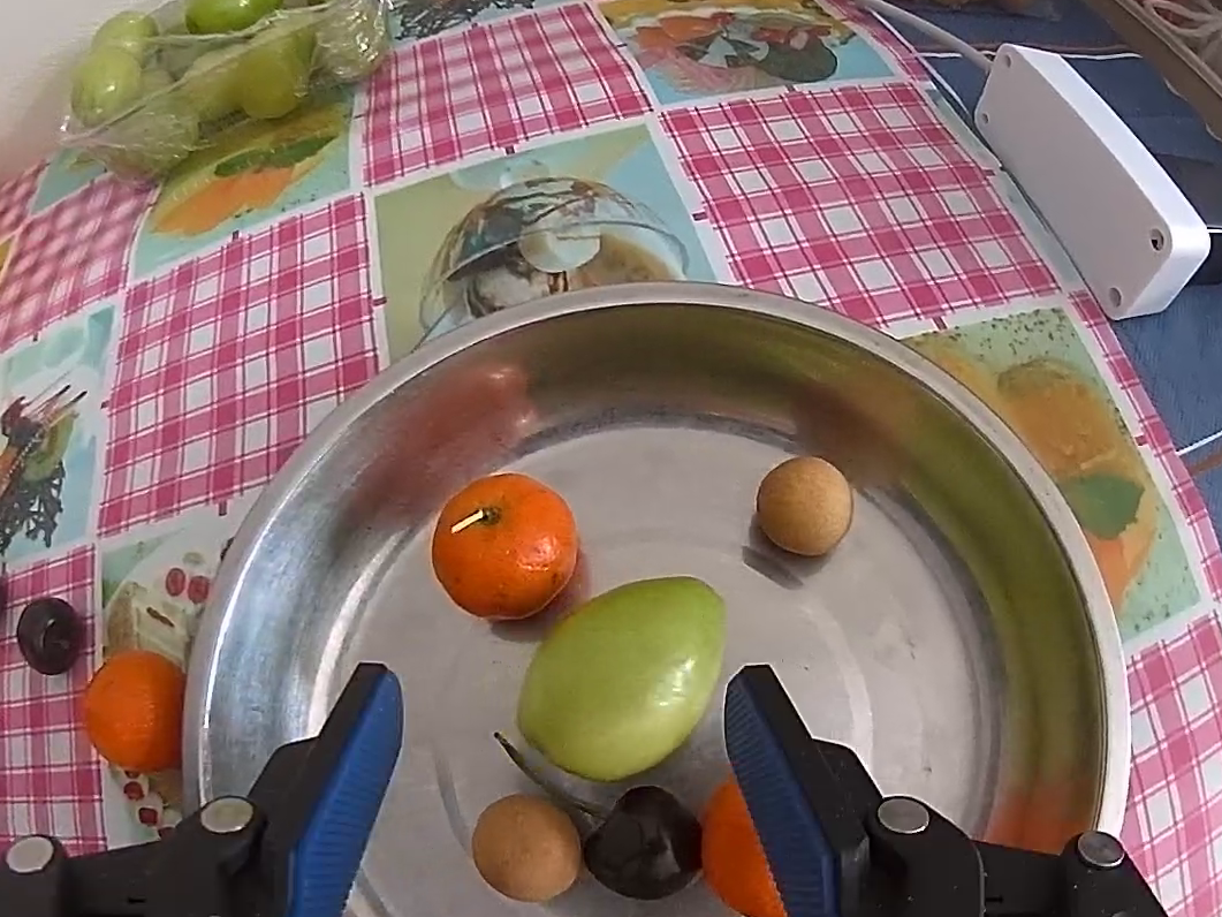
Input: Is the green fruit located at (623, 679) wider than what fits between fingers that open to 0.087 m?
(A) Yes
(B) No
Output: B
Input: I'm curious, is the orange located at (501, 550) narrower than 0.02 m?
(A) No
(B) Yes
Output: A
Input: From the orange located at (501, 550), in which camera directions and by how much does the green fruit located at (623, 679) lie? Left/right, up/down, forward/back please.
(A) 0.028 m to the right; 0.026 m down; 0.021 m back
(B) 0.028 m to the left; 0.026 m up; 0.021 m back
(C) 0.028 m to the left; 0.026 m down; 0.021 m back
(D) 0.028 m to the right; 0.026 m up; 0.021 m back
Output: A
